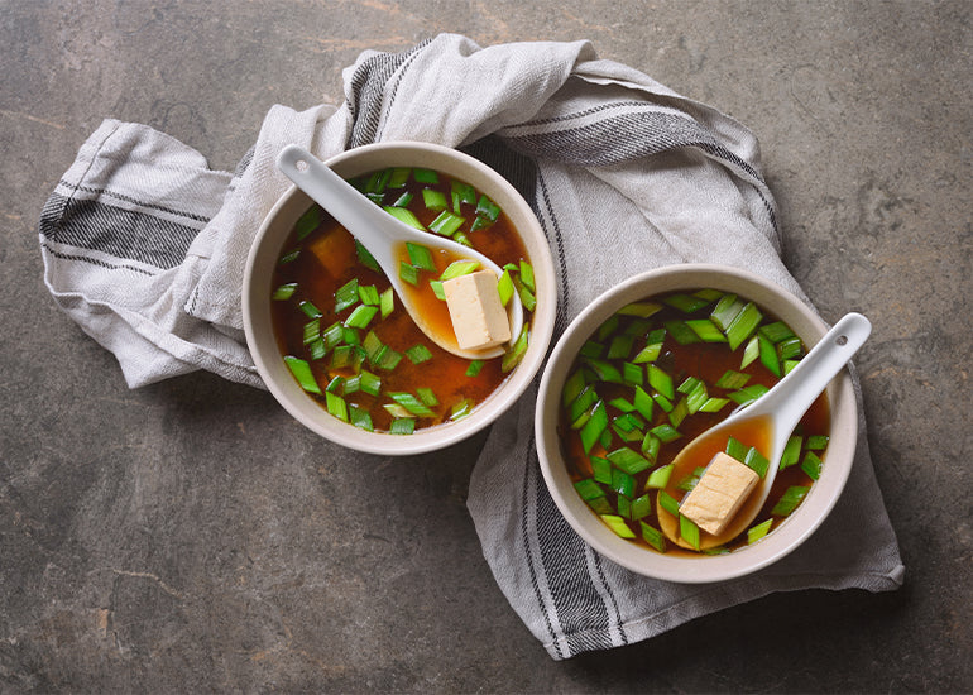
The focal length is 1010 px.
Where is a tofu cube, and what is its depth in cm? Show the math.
Location: (719, 493)
Edge pixels: (695, 523), (742, 463)
Apparent size = √((742 − 695)² + (523 − 463)²) = 76 px
True size ≈ 3.2 cm
Distance from the camera = focal length × true size ÷ apparent size = 1010 × 3.2 ÷ 76 = 42.5 cm
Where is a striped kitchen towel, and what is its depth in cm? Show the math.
Location: (595, 230)
Edge pixels: (96, 135), (861, 432)
Apparent size = √((861 − 96)² + (432 − 135)²) = 821 px
True size ≈ 39.2 cm
Distance from the camera = focal length × true size ÷ apparent size = 1010 × 39.2 ÷ 821 = 48.2 cm
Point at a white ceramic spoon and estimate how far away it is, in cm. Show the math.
Location: (386, 239)
Edge pixels: (282, 151), (502, 345)
Apparent size = √((502 − 282)² + (345 − 151)²) = 293 px
True size ≈ 12.9 cm
Distance from the camera = focal length × true size ÷ apparent size = 1010 × 12.9 ÷ 293 = 44.5 cm
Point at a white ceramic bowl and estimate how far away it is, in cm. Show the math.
Location: (701, 562)
Edge pixels: (623, 282), (760, 568)
Apparent size = √((760 − 623)² + (568 − 282)²) = 317 px
True size ≈ 13.4 cm
Distance from the camera = focal length × true size ÷ apparent size = 1010 × 13.4 ÷ 317 = 42.7 cm
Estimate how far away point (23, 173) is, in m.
0.528
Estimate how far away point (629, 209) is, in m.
0.488
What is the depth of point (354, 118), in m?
0.489
